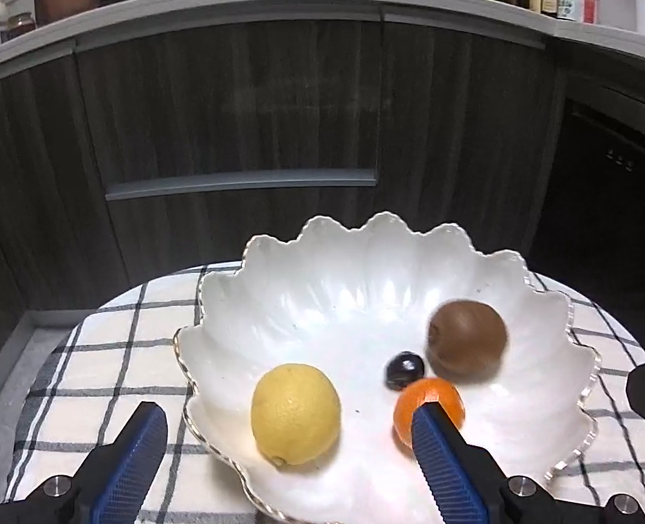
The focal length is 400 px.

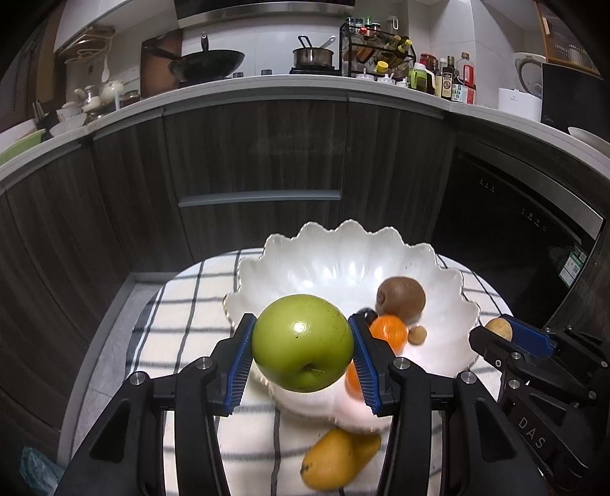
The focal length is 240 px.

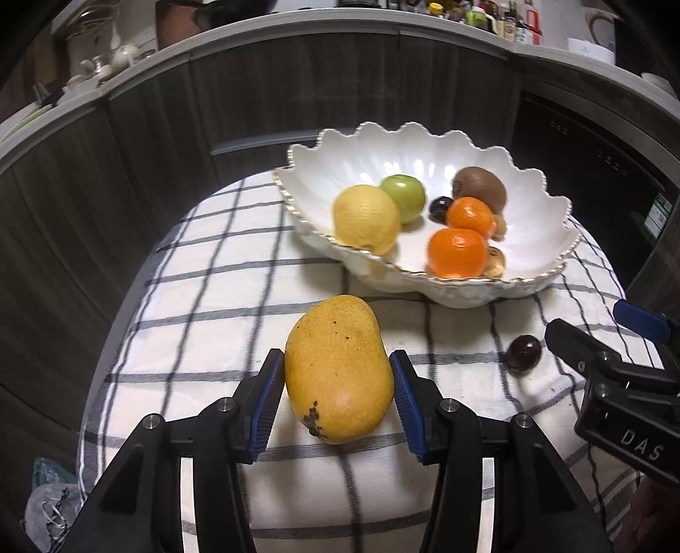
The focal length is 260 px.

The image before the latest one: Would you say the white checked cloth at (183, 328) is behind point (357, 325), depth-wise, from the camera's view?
Yes
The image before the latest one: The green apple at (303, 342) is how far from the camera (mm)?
89 mm
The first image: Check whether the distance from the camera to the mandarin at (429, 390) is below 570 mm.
Yes
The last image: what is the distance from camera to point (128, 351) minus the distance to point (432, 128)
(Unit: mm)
-498 mm
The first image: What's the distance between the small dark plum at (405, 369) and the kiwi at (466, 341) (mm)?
48 mm
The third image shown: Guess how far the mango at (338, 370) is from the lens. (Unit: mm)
98 mm
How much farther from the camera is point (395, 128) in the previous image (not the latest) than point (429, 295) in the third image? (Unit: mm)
487 mm
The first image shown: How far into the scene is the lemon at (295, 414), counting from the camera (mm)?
207 mm
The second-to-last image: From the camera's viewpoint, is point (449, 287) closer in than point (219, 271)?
Yes
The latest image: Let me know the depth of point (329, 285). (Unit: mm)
207 mm
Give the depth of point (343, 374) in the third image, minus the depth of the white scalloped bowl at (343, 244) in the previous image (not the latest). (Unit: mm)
-255 mm
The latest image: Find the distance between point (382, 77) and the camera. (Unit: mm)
546 mm
